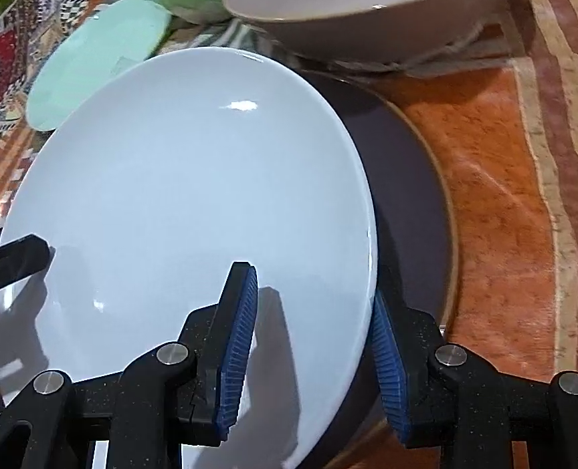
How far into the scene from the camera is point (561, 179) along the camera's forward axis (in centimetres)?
13.4

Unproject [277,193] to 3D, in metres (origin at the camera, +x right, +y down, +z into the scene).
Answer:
(-0.004, -0.014, 0.145)

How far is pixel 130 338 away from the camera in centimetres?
15.9

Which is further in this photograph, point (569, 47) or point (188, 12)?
point (188, 12)

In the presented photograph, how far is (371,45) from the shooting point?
15.0 cm

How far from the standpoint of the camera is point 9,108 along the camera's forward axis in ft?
1.954

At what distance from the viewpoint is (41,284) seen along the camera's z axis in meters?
0.181

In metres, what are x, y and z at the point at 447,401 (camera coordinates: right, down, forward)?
(0.030, 0.033, 0.071)

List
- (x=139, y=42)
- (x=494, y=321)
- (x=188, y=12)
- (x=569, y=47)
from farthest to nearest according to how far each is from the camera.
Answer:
(x=139, y=42), (x=188, y=12), (x=569, y=47), (x=494, y=321)

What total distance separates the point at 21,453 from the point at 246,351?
0.060 metres

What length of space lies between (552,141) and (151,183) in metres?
0.175

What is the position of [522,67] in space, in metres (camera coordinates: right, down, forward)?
(0.103, -0.071, 0.150)

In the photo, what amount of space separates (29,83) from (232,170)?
25.76 inches

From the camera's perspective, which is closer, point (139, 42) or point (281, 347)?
point (281, 347)

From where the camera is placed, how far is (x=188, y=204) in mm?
168

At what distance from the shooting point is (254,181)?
6.01 inches

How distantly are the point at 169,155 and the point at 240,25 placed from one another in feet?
0.414

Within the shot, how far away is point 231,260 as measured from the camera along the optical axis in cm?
15.1

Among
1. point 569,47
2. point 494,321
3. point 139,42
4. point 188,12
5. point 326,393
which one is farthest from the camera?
point 139,42

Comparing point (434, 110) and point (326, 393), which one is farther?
point (434, 110)

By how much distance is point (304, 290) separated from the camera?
12.7 cm

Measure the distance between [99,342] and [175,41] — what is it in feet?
0.804

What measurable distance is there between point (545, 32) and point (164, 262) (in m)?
0.210
